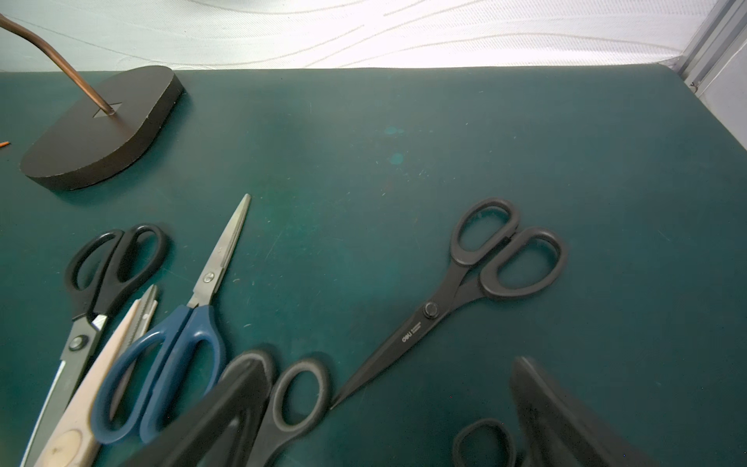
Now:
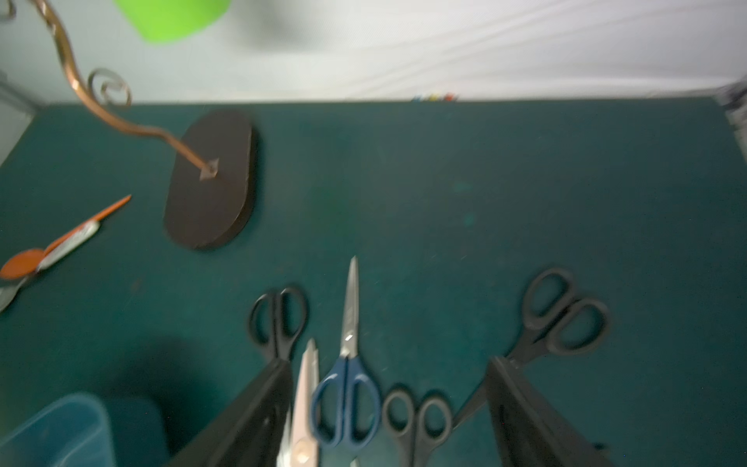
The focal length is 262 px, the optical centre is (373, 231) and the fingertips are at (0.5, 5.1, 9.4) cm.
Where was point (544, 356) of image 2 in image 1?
[478, 300]
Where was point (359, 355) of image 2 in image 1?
[213, 305]
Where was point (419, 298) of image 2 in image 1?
[317, 238]
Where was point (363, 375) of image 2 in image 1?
[209, 332]
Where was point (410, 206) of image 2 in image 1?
[331, 149]
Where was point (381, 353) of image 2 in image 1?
[249, 304]
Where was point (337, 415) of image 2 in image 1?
[143, 387]
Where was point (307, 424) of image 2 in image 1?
[93, 404]
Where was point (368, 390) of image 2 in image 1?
[212, 353]
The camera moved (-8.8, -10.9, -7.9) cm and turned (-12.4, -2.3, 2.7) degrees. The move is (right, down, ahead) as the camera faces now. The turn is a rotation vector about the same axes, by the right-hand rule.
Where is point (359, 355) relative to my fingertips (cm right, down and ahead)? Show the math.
Same point in image 1: (213, 305)
Lens distortion: small
With the camera's turn undone = (213, 305) rotated by (12.4, 2.3, -2.7) degrees = (235, 252)
Disparity in x = 235 - 359 = -124 px
Pixels from centre = 235 - 373 = -138 px
Depth = (focal length * move right - pixels from centre * move ahead) / disparity = (262 * (-8.8) - (-138) * (-7.9)) / (-124) = (-2305.6 - 1090.2) / (-124) = -3395.8 / (-124) = 27.4 cm
Right of the camera ~ -1.4 cm
Down from the camera ~ 12.1 cm
Offset = (right, down, depth) - fingertips = (-1.4, 12.1, 27.4) - (0.5, 5.1, 9.4) = (-1.9, 7.0, 18.0) cm
Is that point where the fingertips would close? no
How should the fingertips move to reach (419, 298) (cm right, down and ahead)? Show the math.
Same point in image 1: (317, 238)
Lens distortion: small
With the camera's turn undone = (317, 238) rotated by (12.4, 2.3, -2.7) degrees = (326, 183)
Disparity in y = 183 - 298 = -115 px
Pixels from centre = 183 - 231 = -48 px
Depth = (focal length * move down - pixels from centre * move ahead) / disparity = (262 * (-10.9) - (-48) * (-7.9)) / (-115) = (-2855.8 - 379.2) / (-115) = -3235 / (-115) = 28.1 cm
Right of the camera ~ 4.9 cm
Down from the camera ~ 6.7 cm
Offset = (right, down, depth) - fingertips = (4.9, 6.7, 28.1) - (0.5, 5.1, 9.4) = (4.4, 1.6, 18.7) cm
Is that point where the fingertips would close? no
